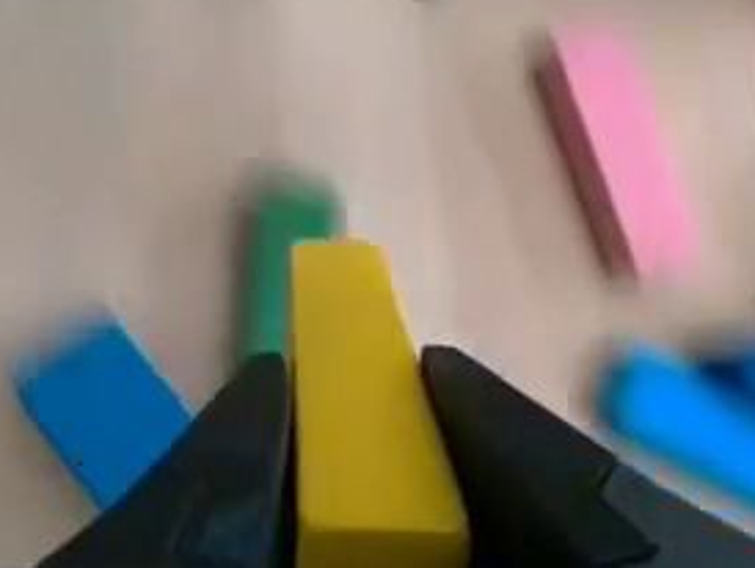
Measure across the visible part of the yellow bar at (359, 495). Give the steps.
Real span ≈ 1.4 cm
Endpoints: (296, 495), (458, 497)
Span in the image = sqrt((458 - 296)^2 + (497 - 495)^2) = 162 px
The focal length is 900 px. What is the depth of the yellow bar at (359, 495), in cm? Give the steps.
Distance = focal length * real span / span in the image = 900 * 1.4 / 162 = 7.8 cm
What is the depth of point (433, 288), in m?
0.257
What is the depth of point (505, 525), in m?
0.074
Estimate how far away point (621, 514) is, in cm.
6.6
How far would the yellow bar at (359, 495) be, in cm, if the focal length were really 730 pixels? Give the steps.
Distance = focal length * real span / span in the image = 730 * 1.4 / 162 = 6.3 cm
